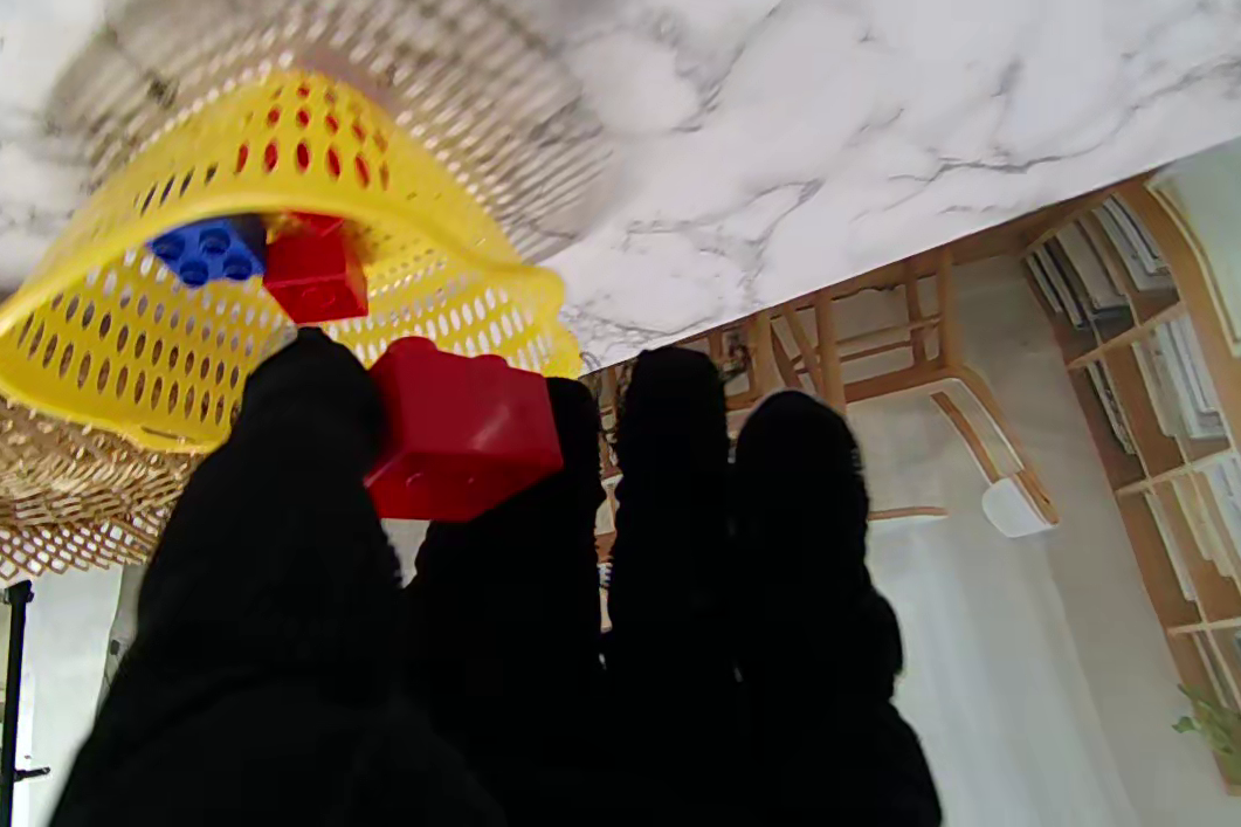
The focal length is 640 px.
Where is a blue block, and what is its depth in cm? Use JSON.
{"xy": [209, 249], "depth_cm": 22.0}
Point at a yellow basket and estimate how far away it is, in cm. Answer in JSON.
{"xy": [126, 351], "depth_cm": 23.5}
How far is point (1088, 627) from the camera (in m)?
0.49
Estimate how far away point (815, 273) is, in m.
0.33
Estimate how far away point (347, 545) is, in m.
0.07
